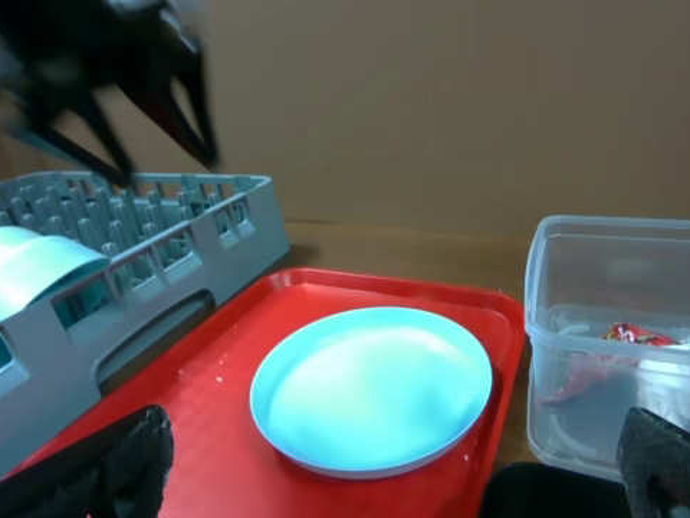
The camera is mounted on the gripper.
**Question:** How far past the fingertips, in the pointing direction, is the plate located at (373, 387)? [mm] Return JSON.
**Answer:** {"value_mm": 223}

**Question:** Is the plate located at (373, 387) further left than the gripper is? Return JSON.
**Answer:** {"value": true}

